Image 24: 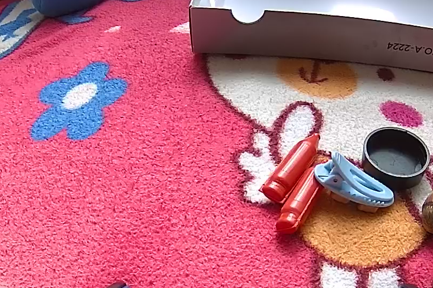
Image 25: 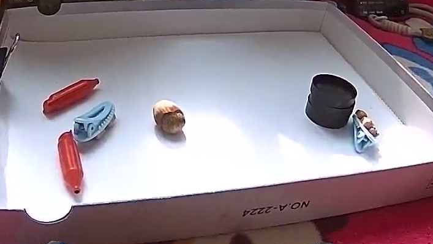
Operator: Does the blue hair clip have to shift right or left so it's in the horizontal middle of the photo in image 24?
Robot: left
